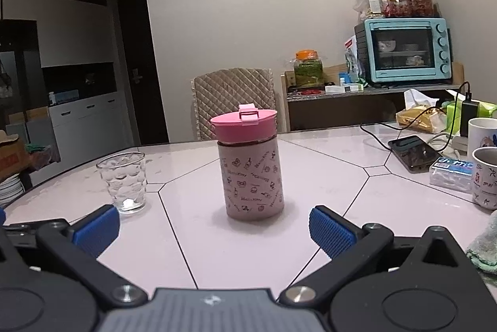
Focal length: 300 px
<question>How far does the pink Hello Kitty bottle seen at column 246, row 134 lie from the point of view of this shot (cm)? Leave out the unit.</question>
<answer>36.5</answer>
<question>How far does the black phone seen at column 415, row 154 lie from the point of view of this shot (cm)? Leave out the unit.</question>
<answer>45.9</answer>
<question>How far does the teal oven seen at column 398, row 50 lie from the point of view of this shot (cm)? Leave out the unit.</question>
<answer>112.2</answer>
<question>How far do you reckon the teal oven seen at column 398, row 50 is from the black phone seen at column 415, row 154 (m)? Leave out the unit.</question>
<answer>0.920</answer>
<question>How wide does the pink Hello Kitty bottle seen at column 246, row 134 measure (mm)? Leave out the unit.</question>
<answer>79</answer>
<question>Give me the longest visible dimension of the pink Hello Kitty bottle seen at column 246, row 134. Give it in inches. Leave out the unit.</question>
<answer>6.1</answer>
